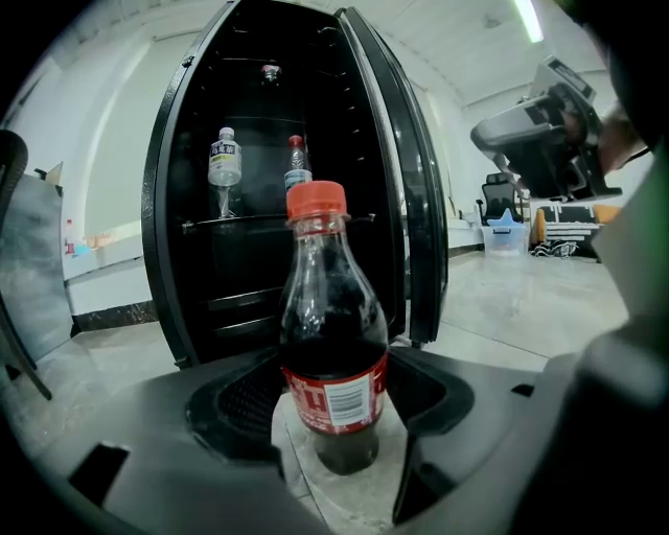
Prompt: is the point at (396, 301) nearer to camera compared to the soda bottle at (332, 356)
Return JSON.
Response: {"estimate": false}

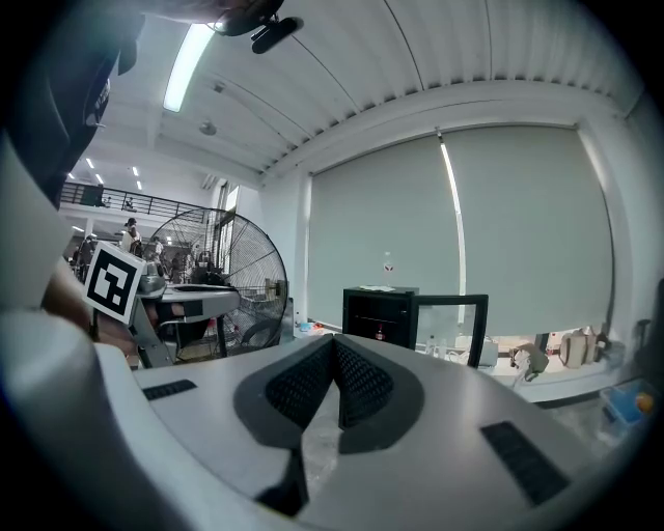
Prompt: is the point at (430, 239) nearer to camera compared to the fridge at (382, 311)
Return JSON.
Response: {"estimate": false}

